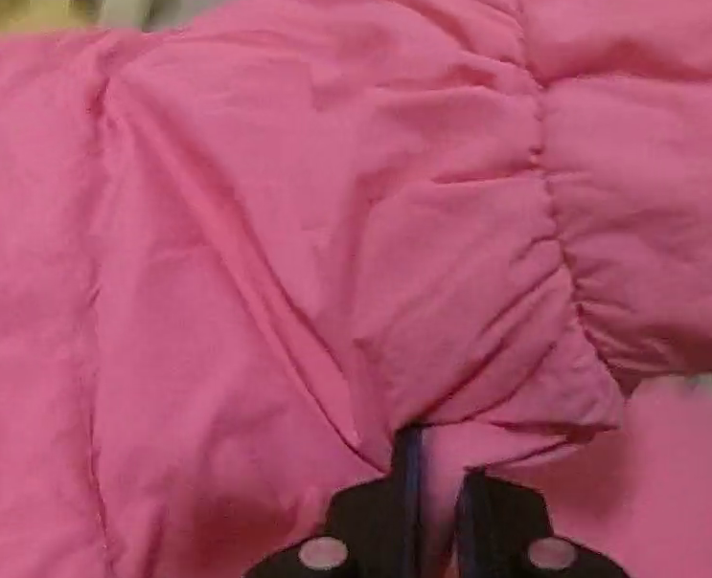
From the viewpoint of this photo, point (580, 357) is 10.4 cm away.
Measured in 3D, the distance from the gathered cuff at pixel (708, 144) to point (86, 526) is 14.8 cm.
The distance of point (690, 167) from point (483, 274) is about 4.2 cm.
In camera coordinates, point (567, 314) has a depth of 10.4 cm.
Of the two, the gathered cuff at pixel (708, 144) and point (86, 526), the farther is point (86, 526).
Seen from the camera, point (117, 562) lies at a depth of 11.3 cm.
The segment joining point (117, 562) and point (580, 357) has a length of 10.6 cm.
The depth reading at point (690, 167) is 9.0 cm.
